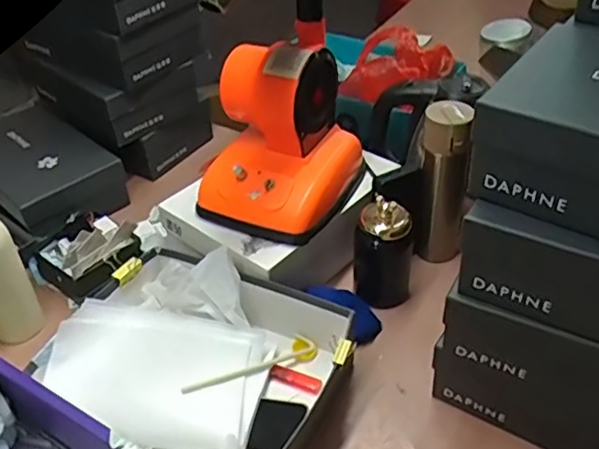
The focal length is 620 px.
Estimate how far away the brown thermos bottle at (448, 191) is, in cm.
86.9
